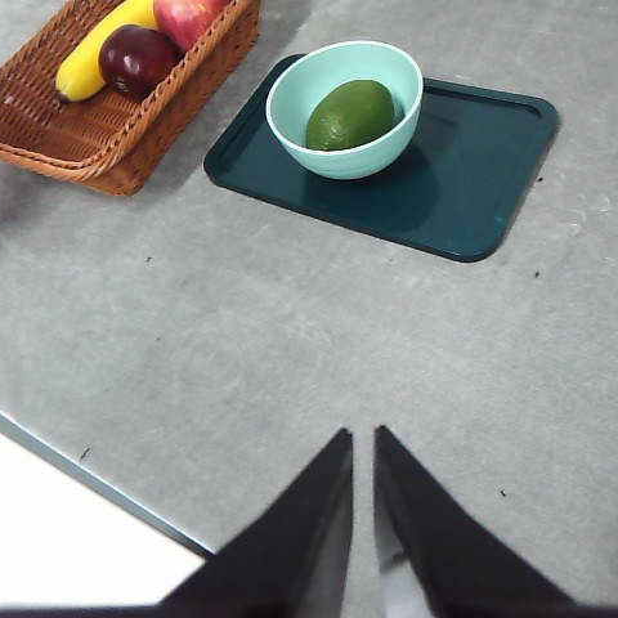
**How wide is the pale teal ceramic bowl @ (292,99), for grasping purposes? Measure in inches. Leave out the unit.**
4.5

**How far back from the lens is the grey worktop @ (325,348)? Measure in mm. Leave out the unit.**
401

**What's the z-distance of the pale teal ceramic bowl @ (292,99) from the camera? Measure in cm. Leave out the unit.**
45.9

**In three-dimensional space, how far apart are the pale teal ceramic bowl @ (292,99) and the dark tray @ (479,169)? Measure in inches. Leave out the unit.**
6.2

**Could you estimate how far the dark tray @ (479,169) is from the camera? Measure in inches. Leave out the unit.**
17.8

